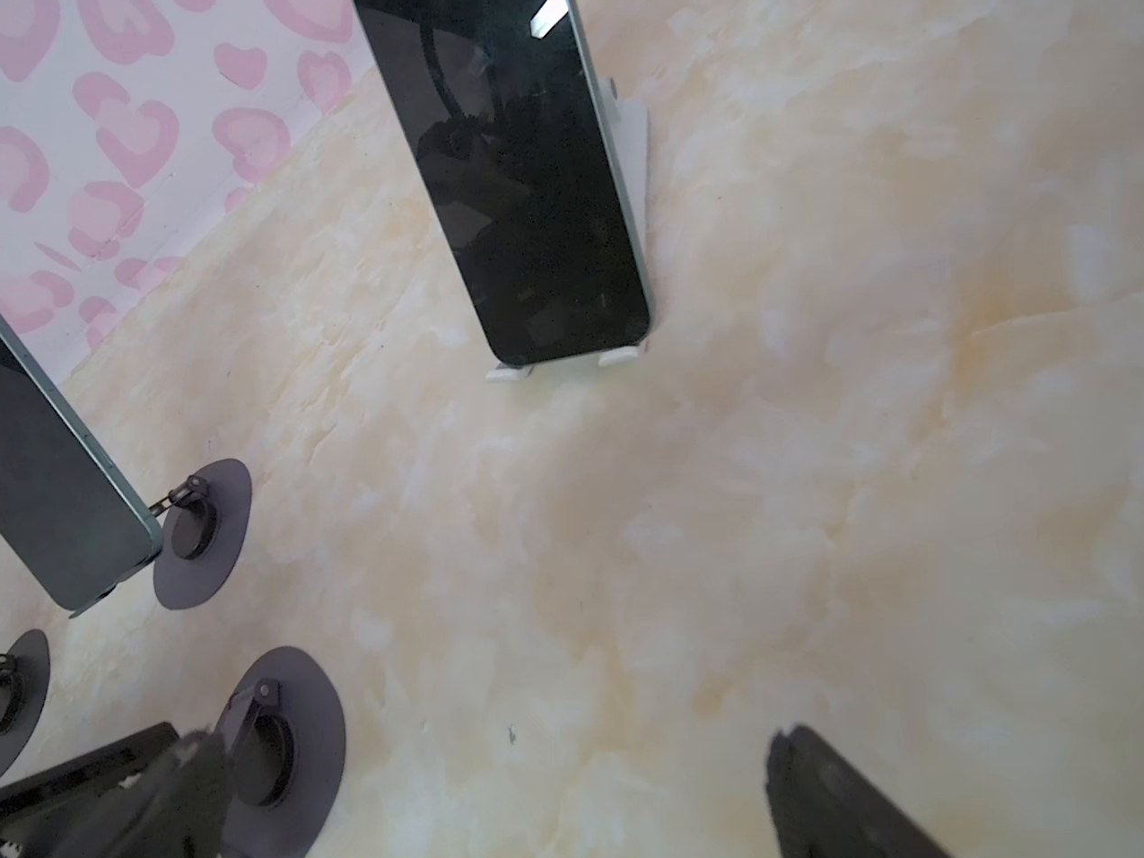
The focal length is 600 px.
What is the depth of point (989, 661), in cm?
15.3
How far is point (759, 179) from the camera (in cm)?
24.1
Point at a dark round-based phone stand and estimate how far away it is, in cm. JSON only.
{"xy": [206, 505], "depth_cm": 35.2}
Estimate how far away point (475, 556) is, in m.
0.247
